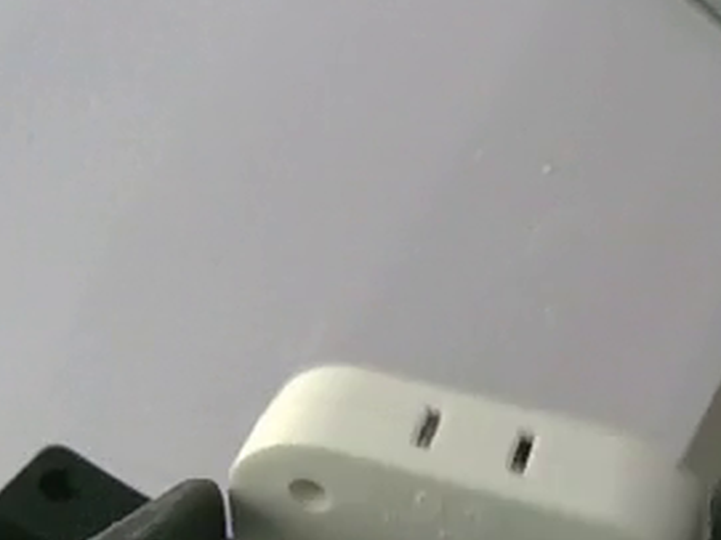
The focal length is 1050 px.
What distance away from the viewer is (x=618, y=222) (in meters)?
0.873

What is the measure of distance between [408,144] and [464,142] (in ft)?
0.154

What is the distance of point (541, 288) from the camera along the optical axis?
854mm

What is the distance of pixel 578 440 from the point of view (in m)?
0.138

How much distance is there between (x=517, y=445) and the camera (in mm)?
139

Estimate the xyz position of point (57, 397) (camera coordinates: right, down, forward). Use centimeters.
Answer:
(-21.3, 9.2, 76.6)

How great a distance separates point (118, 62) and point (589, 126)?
0.373 meters

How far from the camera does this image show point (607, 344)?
86.4 centimetres

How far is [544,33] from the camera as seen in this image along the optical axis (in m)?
0.865

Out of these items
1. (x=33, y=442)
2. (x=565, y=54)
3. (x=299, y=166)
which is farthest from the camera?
(x=565, y=54)

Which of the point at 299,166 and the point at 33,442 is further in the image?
the point at 299,166

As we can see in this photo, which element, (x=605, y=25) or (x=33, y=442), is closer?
(x=33, y=442)

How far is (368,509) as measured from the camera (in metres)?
0.140

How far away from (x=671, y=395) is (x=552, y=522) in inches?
30.98

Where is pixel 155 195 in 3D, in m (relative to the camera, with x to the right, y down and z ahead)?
(-0.146, -0.053, 0.789)

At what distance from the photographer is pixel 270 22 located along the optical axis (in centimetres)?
81.4

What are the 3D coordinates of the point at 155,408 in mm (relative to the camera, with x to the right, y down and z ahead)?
(-148, 102, 781)

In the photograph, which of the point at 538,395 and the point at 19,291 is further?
the point at 538,395

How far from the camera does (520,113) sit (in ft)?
2.811

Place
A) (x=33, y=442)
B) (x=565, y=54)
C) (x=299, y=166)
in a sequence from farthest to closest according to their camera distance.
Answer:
(x=565, y=54), (x=299, y=166), (x=33, y=442)

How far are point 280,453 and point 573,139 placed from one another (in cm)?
76.2

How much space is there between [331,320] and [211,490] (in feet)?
2.205

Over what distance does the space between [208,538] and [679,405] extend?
80.1 cm
